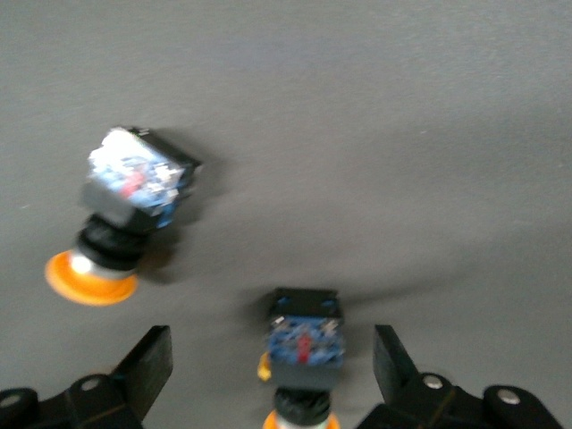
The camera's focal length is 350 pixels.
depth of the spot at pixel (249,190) Approximately 17.1 centimeters.
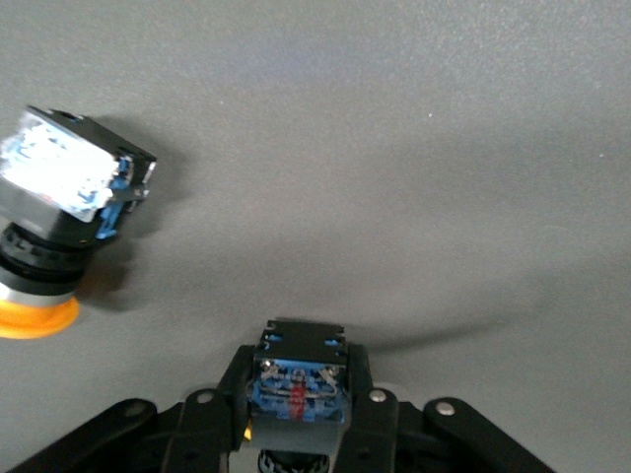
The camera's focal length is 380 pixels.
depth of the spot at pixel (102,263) Approximately 16.0 centimeters.
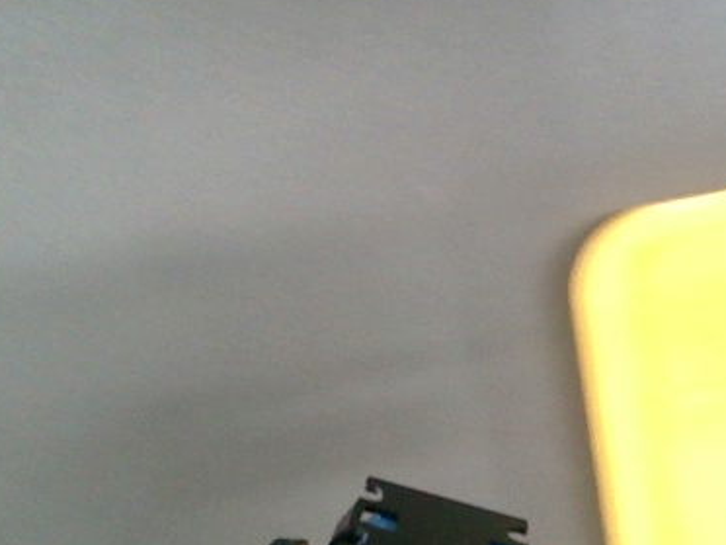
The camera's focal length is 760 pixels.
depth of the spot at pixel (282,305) Approximately 36.0 centimeters.
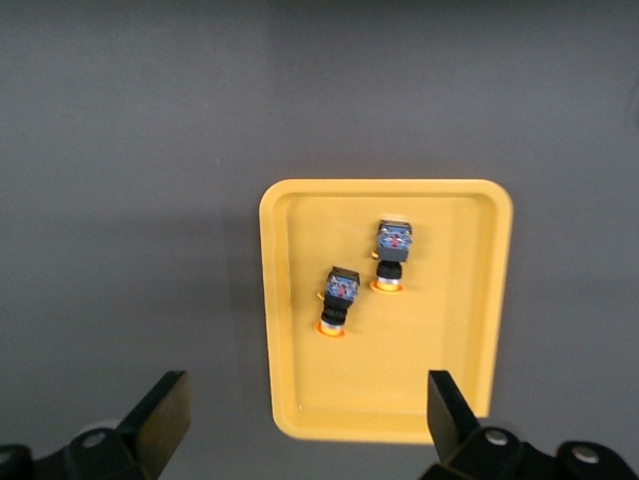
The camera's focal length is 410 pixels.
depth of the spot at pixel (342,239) Approximately 46.6 centimeters.
